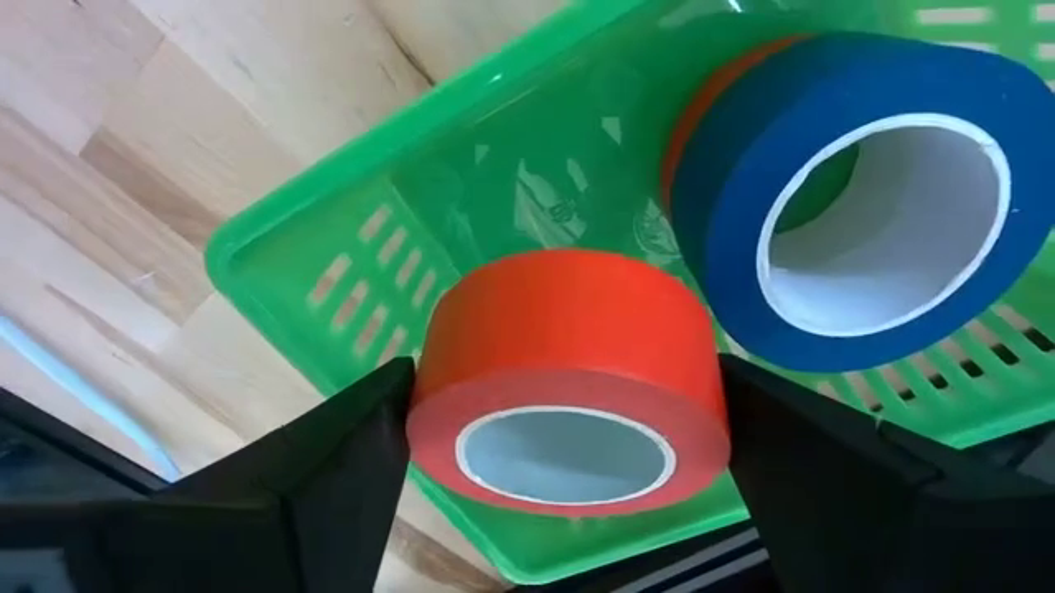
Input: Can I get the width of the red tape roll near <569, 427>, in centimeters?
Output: 4.9 centimeters
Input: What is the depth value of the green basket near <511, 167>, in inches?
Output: 5.4 inches
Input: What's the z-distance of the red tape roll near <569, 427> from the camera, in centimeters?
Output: 10.7 centimeters
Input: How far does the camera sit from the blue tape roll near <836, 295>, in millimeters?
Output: 112 millimeters
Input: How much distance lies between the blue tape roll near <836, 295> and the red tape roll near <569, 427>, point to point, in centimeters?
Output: 6.2 centimeters
